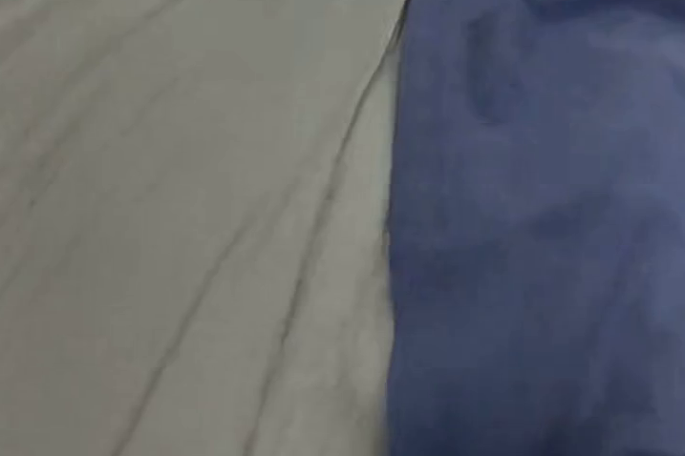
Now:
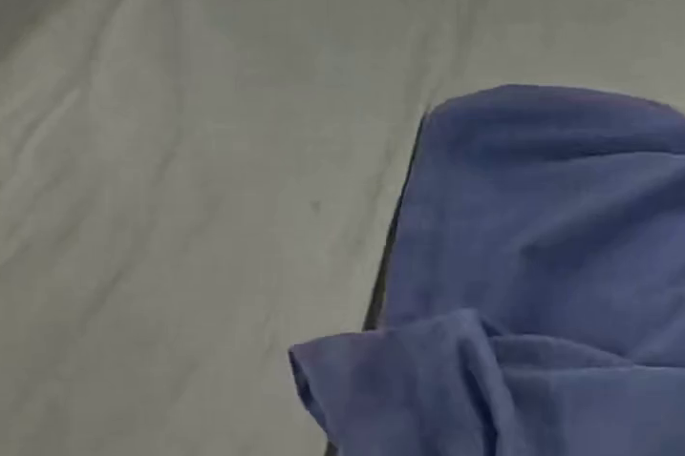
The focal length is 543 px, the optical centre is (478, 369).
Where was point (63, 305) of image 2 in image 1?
[121, 11]
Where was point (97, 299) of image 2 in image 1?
[156, 6]
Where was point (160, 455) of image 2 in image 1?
[212, 101]
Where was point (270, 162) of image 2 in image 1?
out of view
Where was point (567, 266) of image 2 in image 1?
[558, 25]
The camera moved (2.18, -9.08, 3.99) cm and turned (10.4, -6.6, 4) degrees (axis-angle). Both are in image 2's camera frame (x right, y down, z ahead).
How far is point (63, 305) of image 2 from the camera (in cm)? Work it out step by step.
Match in image 1: (121, 11)
Lens distortion: too large to triangulate
Estimated depth: about 18.3 cm
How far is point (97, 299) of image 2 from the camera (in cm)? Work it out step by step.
Match in image 1: (156, 6)
Lens distortion: too large to triangulate
Estimated depth: about 18.7 cm
